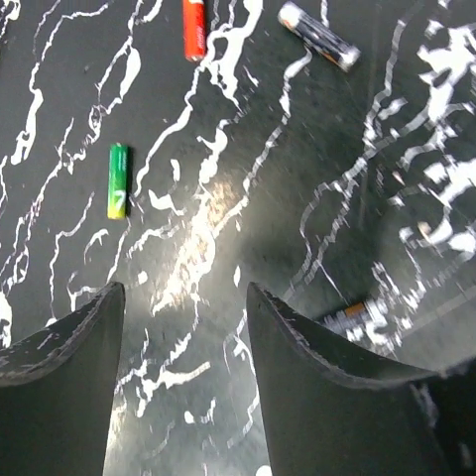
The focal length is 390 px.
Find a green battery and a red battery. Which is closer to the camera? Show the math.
Green battery: pixel (117, 179), depth ≈ 22.6 cm
Red battery: pixel (195, 26), depth ≈ 20.0 cm
Comparison: 20.0 < 22.6
Closer to the camera: red battery
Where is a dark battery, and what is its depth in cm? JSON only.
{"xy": [317, 35], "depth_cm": 17.9}
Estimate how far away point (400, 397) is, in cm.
4.6
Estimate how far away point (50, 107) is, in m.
0.249
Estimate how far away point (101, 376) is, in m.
0.109
